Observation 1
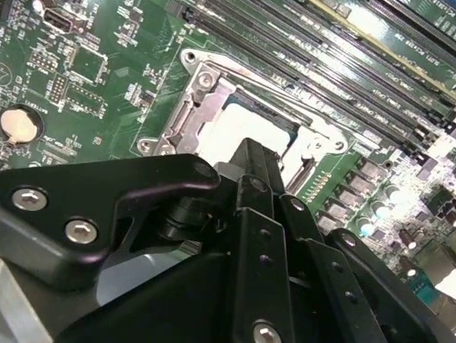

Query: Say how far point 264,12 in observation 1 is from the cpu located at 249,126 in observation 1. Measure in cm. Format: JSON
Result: {"result_cm": 5.6}
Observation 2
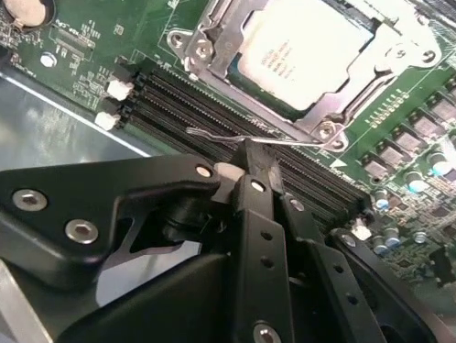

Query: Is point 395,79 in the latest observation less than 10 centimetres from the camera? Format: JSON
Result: {"result": false}
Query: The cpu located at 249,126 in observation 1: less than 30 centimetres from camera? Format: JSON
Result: {"result": true}
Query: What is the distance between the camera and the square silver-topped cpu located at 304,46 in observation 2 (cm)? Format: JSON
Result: {"result_cm": 15.3}
